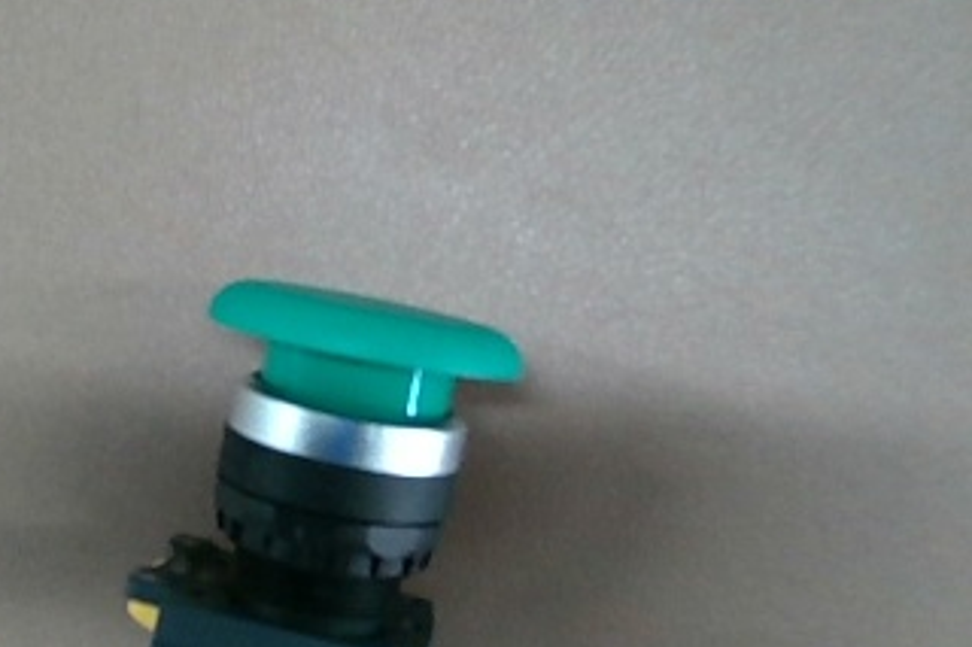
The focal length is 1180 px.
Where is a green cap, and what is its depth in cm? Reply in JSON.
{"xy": [350, 356], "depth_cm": 13.9}
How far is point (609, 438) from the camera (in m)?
0.16
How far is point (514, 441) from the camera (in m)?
0.16
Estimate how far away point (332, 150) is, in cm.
16.5
